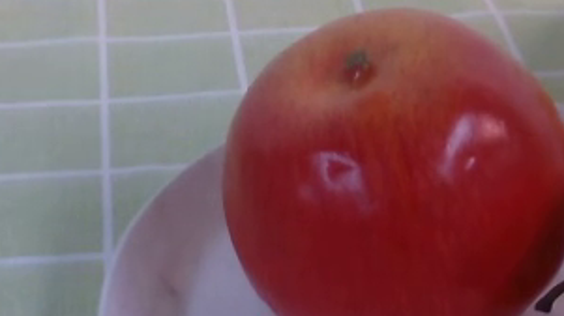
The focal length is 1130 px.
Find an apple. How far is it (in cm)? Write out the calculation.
Position in the image: (398, 176)
Edge pixels: (254, 82), (537, 294)
Apparent size = sqrt((537 - 254)^2 + (294 - 82)^2) = 354 px
Physical size: about 7.8 cm
Distance = focal length * physical size / apparent size = 1130 * 7.8 / 354 = 24.9 cm
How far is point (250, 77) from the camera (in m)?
0.39
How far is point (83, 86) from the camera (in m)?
0.39
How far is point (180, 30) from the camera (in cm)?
41.3
